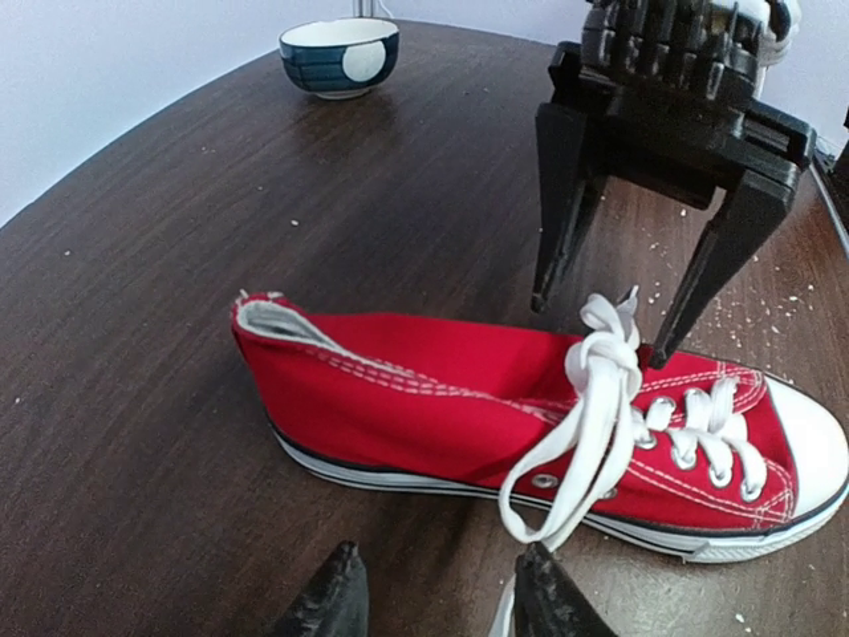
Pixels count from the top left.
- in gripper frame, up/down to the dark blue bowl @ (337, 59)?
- up: 163 millimeters
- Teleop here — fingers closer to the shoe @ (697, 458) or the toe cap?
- the shoe
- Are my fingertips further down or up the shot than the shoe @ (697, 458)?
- down
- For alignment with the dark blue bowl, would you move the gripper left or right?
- left
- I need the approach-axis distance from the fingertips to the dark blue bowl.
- 323 millimeters
